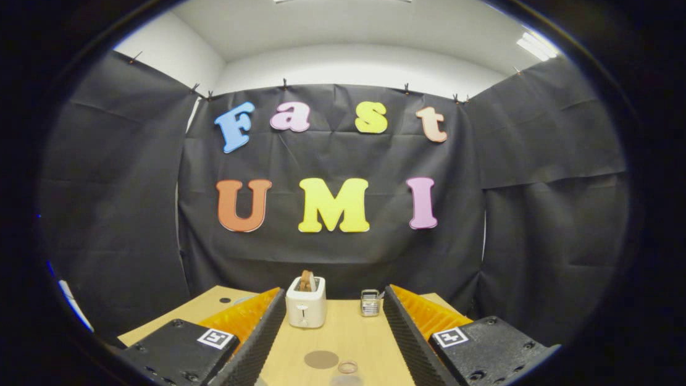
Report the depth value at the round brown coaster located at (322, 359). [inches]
14.1 in
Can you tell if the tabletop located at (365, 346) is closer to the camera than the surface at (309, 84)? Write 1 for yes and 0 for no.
1
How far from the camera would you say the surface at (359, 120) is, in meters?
1.079 m
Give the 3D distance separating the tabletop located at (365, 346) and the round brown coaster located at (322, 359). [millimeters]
142 mm
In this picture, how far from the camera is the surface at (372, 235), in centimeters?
93.9 cm
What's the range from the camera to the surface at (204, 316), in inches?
18.7 in
